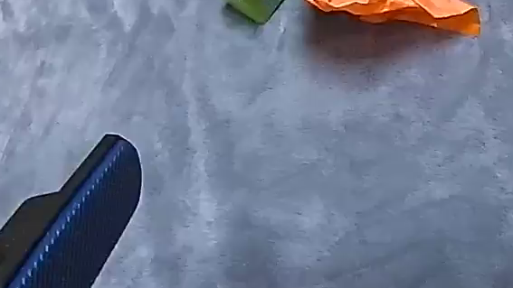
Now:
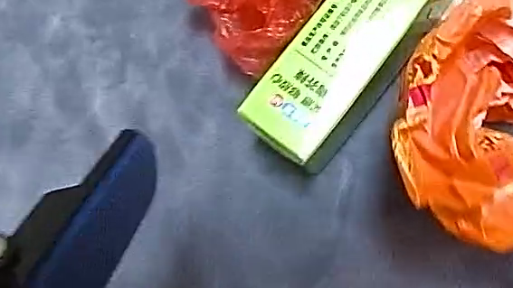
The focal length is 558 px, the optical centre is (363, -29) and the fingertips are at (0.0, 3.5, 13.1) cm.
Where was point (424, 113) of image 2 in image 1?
out of view
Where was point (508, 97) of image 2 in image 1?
out of view
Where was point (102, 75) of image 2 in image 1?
out of view
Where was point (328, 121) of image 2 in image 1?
out of view
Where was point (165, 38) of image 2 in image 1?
out of view
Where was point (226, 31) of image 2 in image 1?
out of view
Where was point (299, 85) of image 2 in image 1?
out of view
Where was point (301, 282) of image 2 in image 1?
[250, 93]
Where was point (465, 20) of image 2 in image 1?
out of view
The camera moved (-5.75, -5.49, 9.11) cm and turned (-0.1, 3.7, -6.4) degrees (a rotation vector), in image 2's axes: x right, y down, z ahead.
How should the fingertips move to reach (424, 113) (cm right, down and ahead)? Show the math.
Same point in image 1: out of view, so can't triangulate
Depth ≈ 13.2 cm
Right of the camera ≈ 1.5 cm
Down from the camera ≈ 3.5 cm
Offset = (right, down, depth) - fingertips = (1.5, 3.5, 13.2) - (0.0, 3.5, 13.1) = (1.5, 0.0, 0.1) cm
Is that point where the fingertips would close? yes
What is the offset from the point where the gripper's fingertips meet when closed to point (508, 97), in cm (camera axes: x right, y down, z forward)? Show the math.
Same point in image 1: out of view, so can't triangulate
Depth ≈ 18.1 cm
Right of the camera ≈ 4.9 cm
Down from the camera ≈ 4.3 cm
Offset = (right, down, depth) - fingertips = (4.9, 4.3, 18.1) - (0.0, 3.5, 13.1) = (4.9, 0.8, 5.0) cm
Is that point where the fingertips would close? no
